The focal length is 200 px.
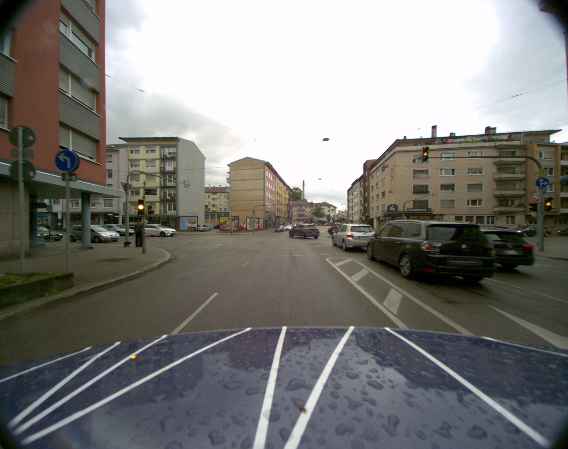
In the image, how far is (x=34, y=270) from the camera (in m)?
6.92

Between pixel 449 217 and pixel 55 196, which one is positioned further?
pixel 449 217

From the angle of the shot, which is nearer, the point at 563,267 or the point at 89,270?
the point at 89,270

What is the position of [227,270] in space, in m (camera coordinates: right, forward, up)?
(-2.20, 7.60, -1.65)

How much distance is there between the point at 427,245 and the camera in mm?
4778

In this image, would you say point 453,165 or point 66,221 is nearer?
point 453,165

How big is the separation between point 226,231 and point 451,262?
121 ft

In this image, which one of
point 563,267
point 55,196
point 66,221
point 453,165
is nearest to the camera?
point 563,267

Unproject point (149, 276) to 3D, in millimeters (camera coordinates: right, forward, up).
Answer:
(-4810, 7079, -1774)

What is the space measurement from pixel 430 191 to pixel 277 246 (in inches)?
1386

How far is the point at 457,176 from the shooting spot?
35409 millimetres

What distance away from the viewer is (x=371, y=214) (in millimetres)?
52317

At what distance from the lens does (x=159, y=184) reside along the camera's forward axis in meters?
38.9

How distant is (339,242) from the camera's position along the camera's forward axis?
38.9 ft

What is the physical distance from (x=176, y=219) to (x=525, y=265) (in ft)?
143

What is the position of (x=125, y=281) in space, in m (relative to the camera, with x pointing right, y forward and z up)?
(-4.90, 6.12, -1.68)

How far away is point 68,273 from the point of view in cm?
672

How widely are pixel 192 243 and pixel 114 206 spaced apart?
105ft

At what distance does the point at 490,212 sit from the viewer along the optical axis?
34.8m

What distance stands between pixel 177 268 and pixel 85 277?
8.79ft

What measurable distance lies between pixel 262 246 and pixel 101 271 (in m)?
8.79

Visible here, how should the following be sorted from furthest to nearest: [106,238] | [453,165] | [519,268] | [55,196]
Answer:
[453,165]
[106,238]
[55,196]
[519,268]

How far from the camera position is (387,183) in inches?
1646
